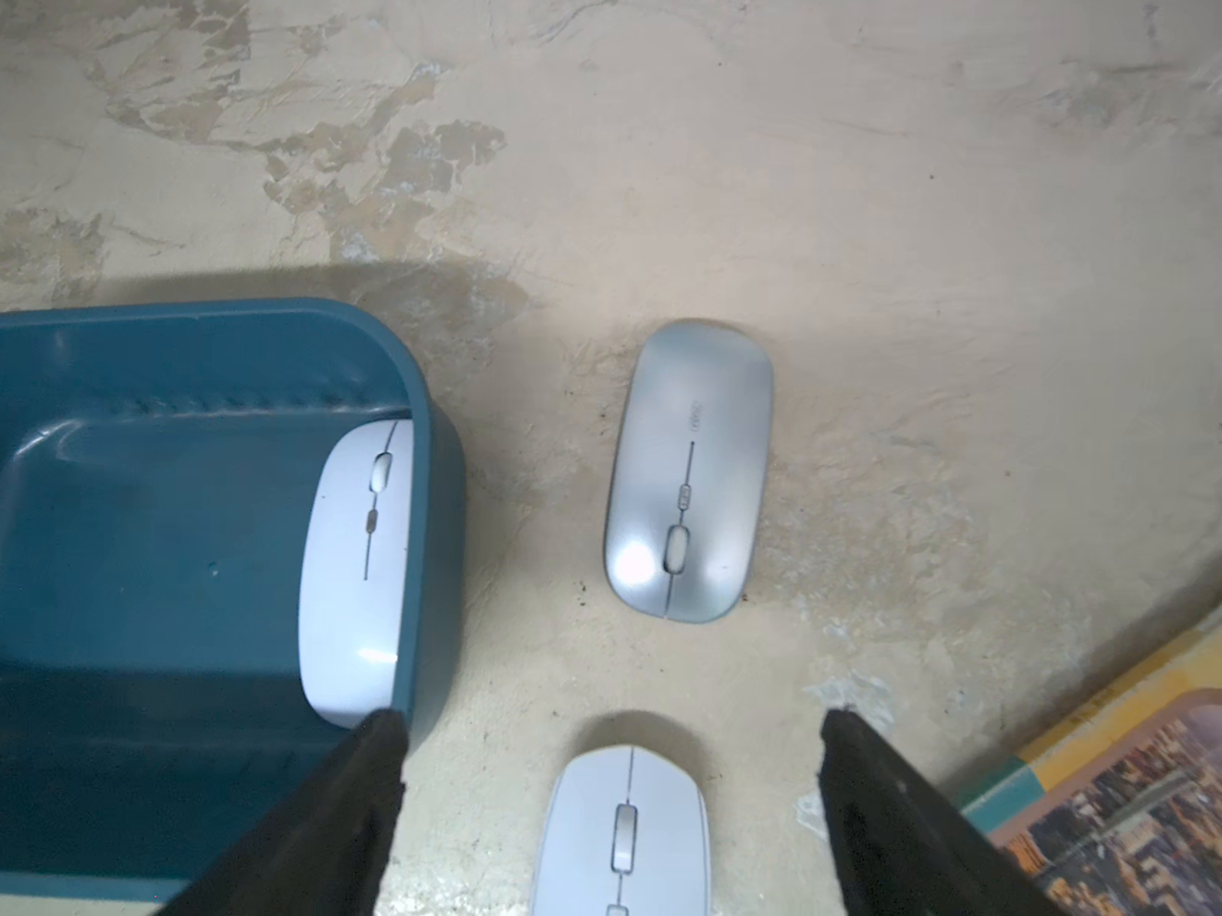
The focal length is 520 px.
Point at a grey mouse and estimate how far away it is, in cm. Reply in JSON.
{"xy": [695, 423], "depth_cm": 19.7}
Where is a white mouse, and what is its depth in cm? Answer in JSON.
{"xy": [624, 853], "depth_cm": 16.7}
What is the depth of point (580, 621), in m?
0.21
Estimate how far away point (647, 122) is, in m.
0.26
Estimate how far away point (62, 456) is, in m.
0.24
